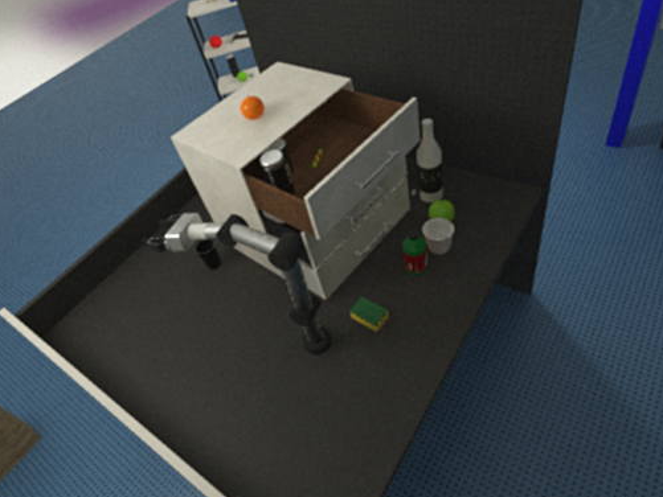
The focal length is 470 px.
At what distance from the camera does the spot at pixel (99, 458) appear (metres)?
1.93m
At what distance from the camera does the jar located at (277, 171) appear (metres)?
1.21m
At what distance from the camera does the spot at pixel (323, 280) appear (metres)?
1.37m
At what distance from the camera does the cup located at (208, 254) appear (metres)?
1.53m
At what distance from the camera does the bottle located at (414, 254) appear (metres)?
1.36m
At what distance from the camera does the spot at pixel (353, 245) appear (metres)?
1.42m
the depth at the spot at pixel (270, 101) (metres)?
1.38m
